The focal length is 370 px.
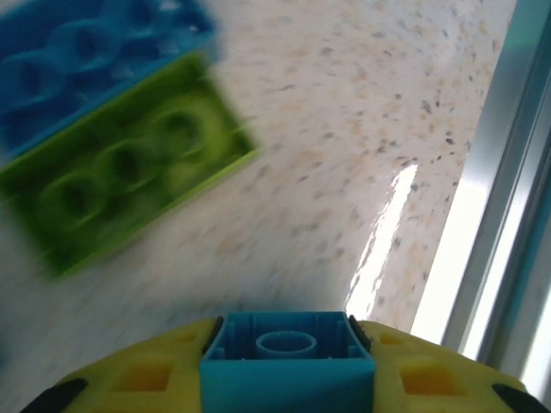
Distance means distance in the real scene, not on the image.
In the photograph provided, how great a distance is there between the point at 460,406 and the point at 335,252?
0.228 feet

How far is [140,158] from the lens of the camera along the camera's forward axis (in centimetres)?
9.8

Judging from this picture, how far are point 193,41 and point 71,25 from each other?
0.102 feet

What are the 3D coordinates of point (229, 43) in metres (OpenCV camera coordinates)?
(-0.015, -0.053, 0.119)

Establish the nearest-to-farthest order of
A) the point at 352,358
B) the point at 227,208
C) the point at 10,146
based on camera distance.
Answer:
the point at 352,358, the point at 10,146, the point at 227,208

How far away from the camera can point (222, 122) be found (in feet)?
0.332

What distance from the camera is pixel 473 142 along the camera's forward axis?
0.412 feet

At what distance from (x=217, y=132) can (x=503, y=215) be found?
0.103m

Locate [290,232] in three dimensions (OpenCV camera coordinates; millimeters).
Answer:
(5, 9, 120)

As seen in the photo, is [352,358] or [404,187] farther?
[404,187]

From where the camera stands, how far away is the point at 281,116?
0.394 ft

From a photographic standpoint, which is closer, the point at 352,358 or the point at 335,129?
the point at 352,358

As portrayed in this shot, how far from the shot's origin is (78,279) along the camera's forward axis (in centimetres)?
11.5

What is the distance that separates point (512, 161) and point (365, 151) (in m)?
0.055

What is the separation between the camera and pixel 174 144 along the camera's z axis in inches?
3.88

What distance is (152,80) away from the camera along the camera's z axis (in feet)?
0.311

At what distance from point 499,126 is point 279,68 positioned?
79 millimetres

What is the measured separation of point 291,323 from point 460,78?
100mm

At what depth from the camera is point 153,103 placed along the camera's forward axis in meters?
0.100

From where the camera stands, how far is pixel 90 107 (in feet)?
0.310

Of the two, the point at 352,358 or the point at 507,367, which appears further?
the point at 507,367

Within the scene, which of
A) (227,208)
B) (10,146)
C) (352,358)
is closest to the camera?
(352,358)

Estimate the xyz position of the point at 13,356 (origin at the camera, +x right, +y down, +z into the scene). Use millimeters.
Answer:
(-80, 46, 113)
